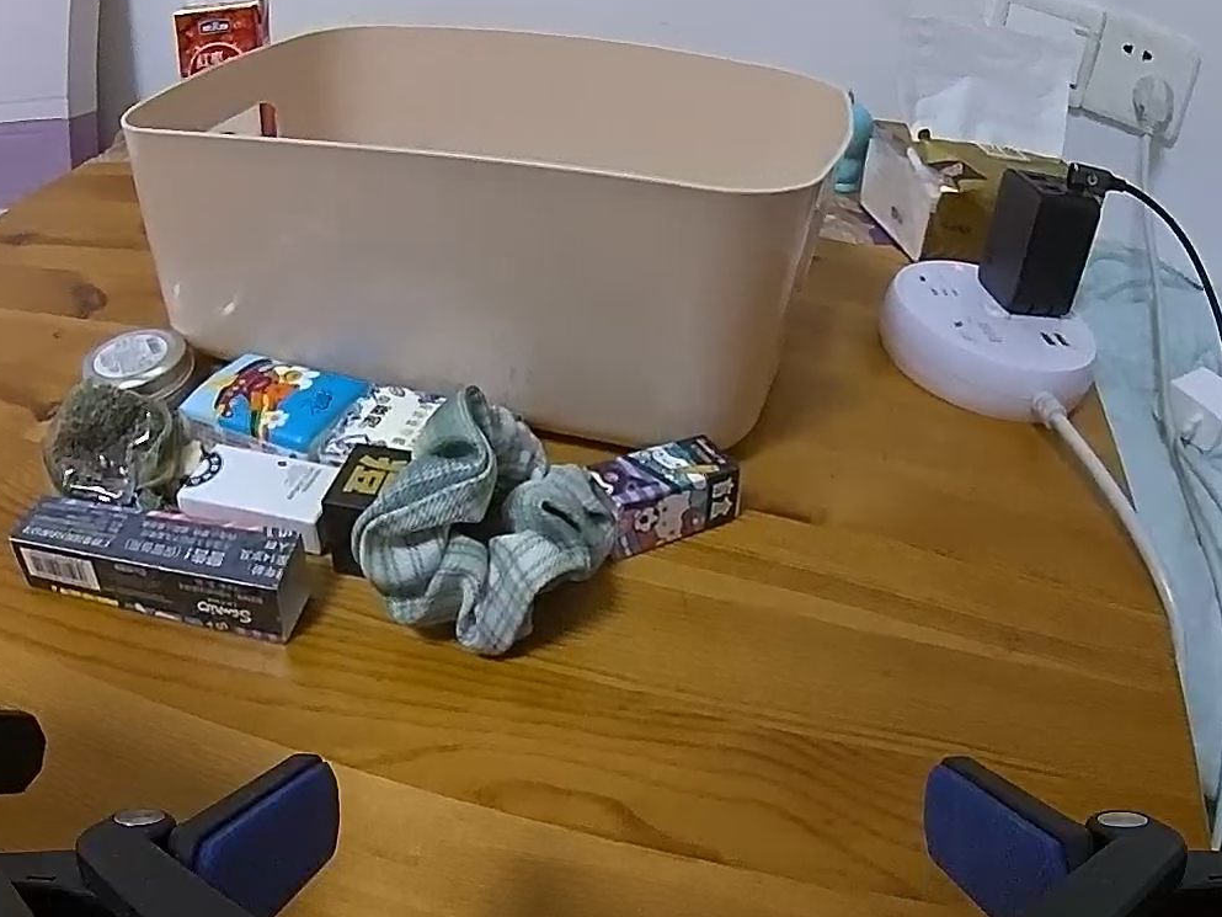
[request] Seen from the wrist camera, is moving the beige bin at (x=481, y=277) toward the long black box at (x=161, y=576) a move to the right or to the left?
[reply] Left.
[request] Given that the black charger won't move, must the long black box at (x=161, y=576) go left or right to reach it?
[reply] Right.
[request] quick one: does the checked green cloth at (x=469, y=536) move right or left to get to the small purple box at (x=668, y=492)?
[reply] Right.
[request] If the checked green cloth at (x=469, y=536) is the reference, is the black charger closer to the camera or farther away?
[reply] Farther.
